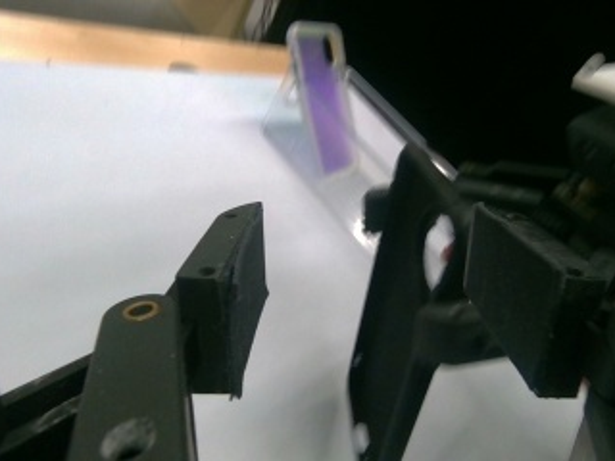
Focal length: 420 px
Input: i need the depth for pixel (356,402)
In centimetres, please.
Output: 24.3 centimetres
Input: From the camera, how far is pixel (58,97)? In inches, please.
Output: 13.0 inches
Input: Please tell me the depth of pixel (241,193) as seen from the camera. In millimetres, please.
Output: 356 millimetres
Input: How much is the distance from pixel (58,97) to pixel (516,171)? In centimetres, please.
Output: 33.2 centimetres
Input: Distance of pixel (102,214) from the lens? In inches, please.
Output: 11.0 inches
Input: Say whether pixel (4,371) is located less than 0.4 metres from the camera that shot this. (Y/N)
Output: Y
